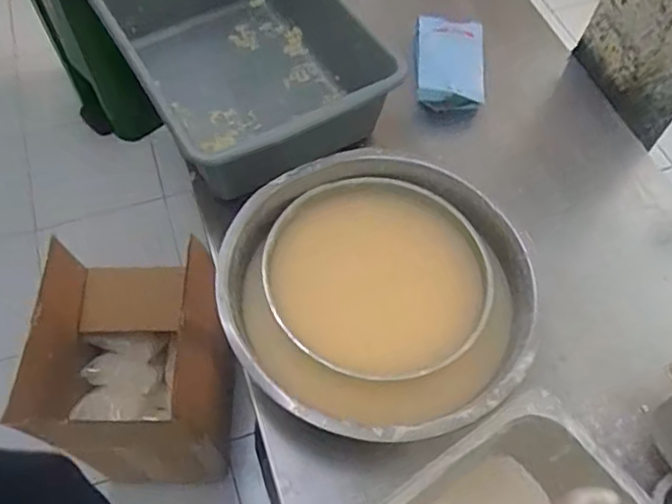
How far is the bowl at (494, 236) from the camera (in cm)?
75.7
